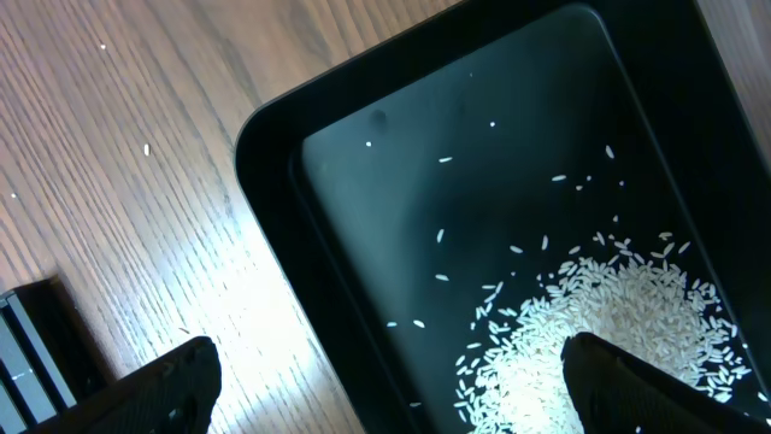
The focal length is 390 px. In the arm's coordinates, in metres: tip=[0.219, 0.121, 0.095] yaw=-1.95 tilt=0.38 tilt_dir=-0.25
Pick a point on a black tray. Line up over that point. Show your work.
Black tray: at (277, 157)
Going straight down, the gripper lands at: (396, 269)
Error right in the picture ~ -0.058 m
Error up in the picture ~ 0.056 m
Picture right, in the arm's axes = (cos(yaw), sin(yaw)) = (cos(-1.95), sin(-1.95)) = (-0.370, -0.929)
Picture up, in the arm's axes = (-sin(yaw), cos(yaw)) = (0.929, -0.370)
Move = error right * picture right + error up * picture up = -0.058 * (-0.370, -0.929) + 0.056 * (0.929, -0.370) = (0.073, 0.033) m
Target = tip + move = (0.219, 0.121) + (0.073, 0.033) = (0.292, 0.154) m
Distance to move = sqrt(0.073**2 + 0.033**2) = 0.080 m
Lined up to begin with (within 0.02 m)? 0.080 >= 0.02, so no
